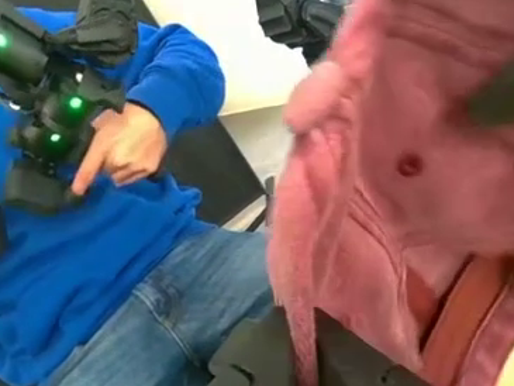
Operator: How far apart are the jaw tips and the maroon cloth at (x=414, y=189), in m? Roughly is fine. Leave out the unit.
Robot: 0.07
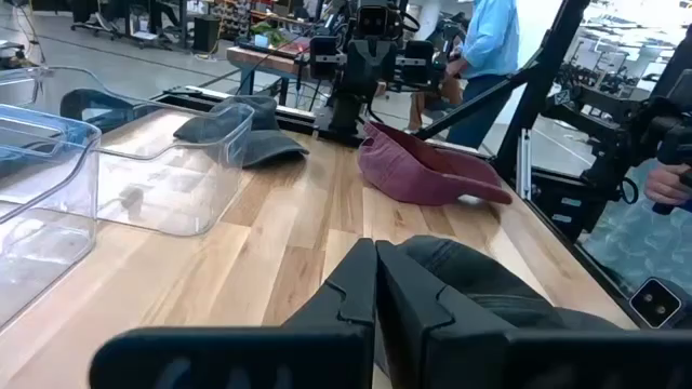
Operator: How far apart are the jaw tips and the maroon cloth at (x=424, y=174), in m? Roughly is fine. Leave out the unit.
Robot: 0.44
